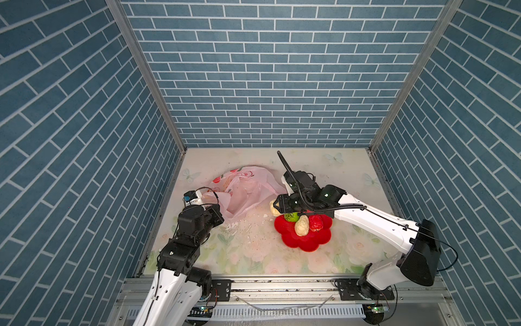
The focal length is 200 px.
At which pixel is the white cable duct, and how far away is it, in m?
(343, 309), 0.718 m
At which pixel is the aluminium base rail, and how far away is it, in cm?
(417, 307), 76.3 cm
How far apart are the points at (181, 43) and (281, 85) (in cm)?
45.6
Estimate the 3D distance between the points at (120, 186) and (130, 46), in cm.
55.7
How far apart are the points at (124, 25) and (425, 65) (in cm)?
122.3
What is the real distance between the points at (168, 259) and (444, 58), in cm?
115.6
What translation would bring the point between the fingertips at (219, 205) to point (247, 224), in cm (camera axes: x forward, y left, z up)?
16.2, -8.7, -12.0
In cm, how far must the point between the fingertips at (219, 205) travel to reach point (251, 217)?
23.3
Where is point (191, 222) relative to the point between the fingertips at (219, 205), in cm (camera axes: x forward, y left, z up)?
-23.4, 1.3, 0.0
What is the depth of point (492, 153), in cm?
59.8
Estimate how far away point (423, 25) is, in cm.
77.5
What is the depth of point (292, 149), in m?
1.233
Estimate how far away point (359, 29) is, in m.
0.784
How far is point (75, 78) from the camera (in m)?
0.571
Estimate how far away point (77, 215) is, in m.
0.583
